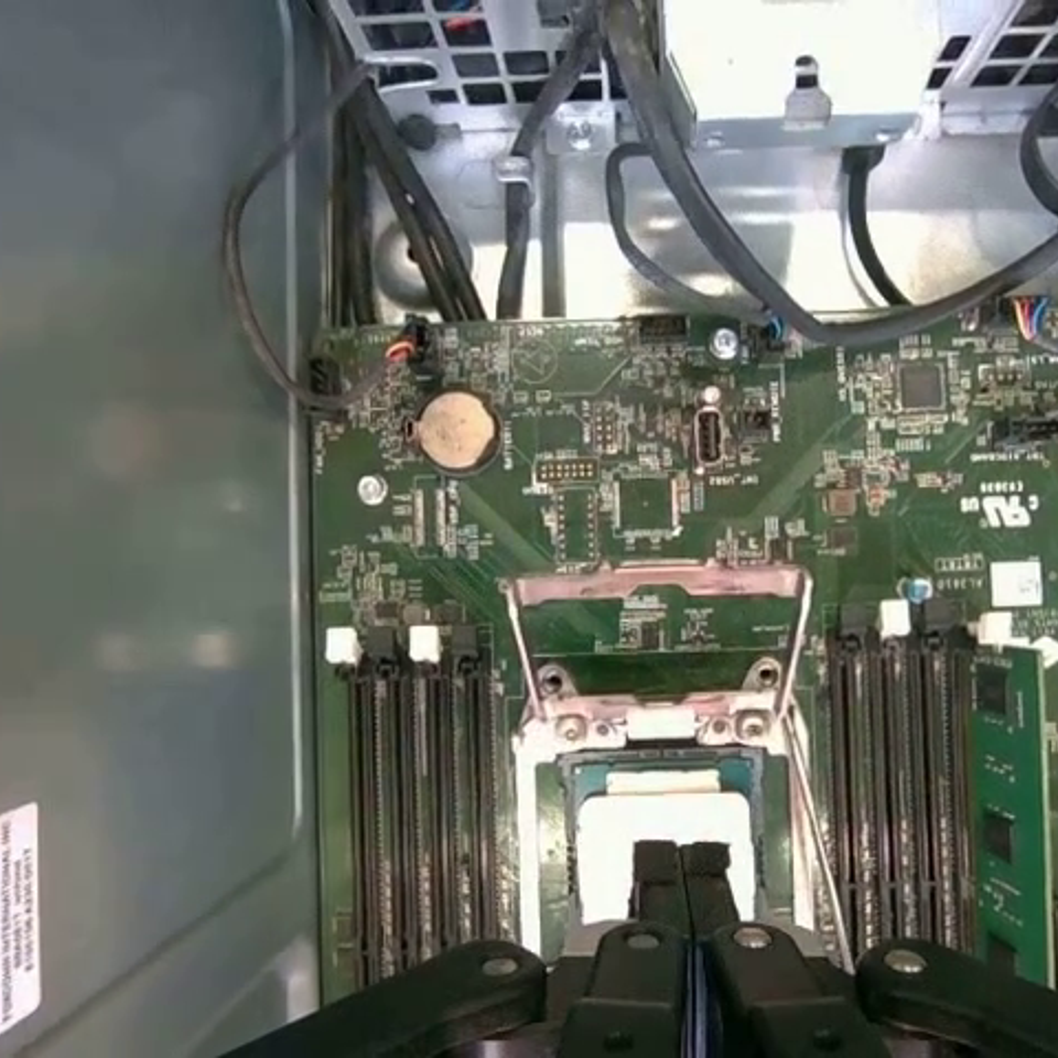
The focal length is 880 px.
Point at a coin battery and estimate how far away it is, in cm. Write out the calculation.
Pixel: (459, 430)
Edges: (428, 400), (488, 461)
Size in pixels = √((488 - 428)² + (461 - 400)²) = 86 px
Actual size ≈ 2.2 cm
Depth = focal length · actual size / size in pixels = 880 · 2.2 / 86 = 22.5 cm
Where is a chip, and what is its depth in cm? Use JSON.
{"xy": [594, 858], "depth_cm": 21.8}
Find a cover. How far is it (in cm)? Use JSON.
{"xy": [664, 583], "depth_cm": 21.8}
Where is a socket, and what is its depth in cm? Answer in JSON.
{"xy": [547, 821], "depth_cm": 22.4}
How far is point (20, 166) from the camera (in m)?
0.12
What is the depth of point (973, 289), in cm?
22.3
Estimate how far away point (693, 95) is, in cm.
15.1
